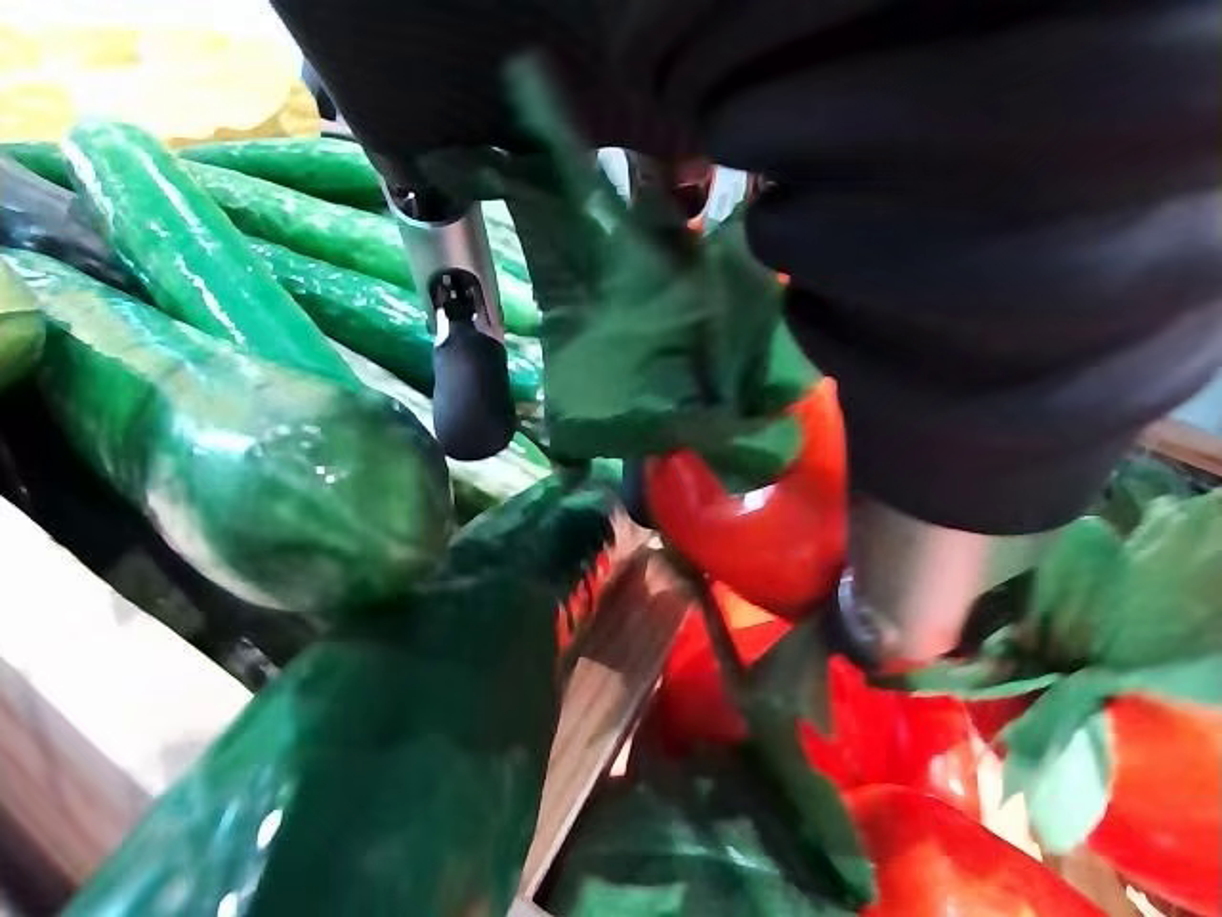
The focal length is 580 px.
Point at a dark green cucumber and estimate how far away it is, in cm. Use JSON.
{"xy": [298, 488], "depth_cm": 7.3}
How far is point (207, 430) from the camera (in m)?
0.08
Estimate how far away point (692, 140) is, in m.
0.07
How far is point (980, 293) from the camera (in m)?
0.05
